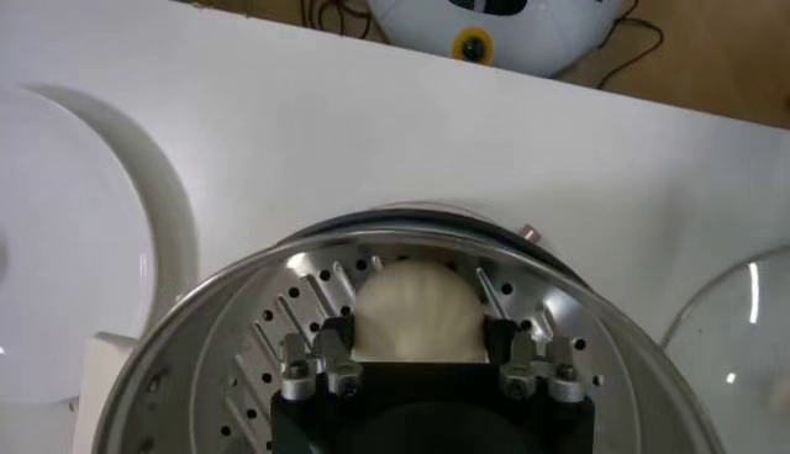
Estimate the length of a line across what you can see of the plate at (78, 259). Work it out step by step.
Physical size ≈ 27.7 cm
Edges: (77, 119), (77, 394)
Size in the image = 394 - 119 = 275 px
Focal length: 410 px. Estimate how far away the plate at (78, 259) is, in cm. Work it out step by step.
Distance = focal length · physical size / size in the image = 410 · 27.7 / 275 = 41.3 cm
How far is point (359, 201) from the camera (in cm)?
38.3
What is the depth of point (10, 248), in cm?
41.9
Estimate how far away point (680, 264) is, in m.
0.37
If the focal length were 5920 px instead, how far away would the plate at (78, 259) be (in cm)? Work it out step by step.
Distance = focal length · physical size / size in the image = 5920 · 27.7 / 275 = 596.3 cm
